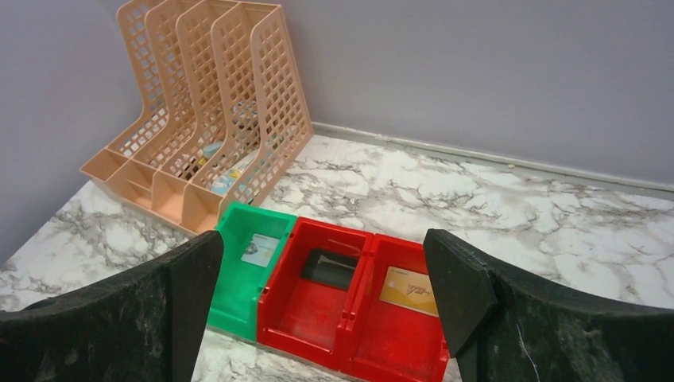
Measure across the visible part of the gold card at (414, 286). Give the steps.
Actual span ≈ 5.4 cm
Endpoints: (408, 308), (418, 273)
Span in pixels = sqrt((418 - 408)^2 + (308 - 273)^2) = 36 px
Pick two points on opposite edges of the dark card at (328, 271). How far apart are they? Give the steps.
Actual span ≈ 5.2 cm
Endpoints: (325, 284), (333, 252)
Span in pixels = sqrt((333 - 325)^2 + (284 - 252)^2) = 33 px
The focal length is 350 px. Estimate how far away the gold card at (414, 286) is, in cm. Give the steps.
Depth = focal length * actual span / span in pixels = 350 * 5.4 / 36 = 52.5 cm
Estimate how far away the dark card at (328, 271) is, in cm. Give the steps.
Depth = focal length * actual span / span in pixels = 350 * 5.2 / 33 = 55.2 cm
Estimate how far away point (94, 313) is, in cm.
6.9
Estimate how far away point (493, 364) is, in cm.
8.7
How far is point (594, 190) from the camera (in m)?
0.572
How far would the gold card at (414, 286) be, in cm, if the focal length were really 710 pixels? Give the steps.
Depth = focal length * actual span / span in pixels = 710 * 5.4 / 36 = 106.5 cm
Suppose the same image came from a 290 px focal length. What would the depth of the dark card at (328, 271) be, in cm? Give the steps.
Depth = focal length * actual span / span in pixels = 290 * 5.2 / 33 = 45.7 cm
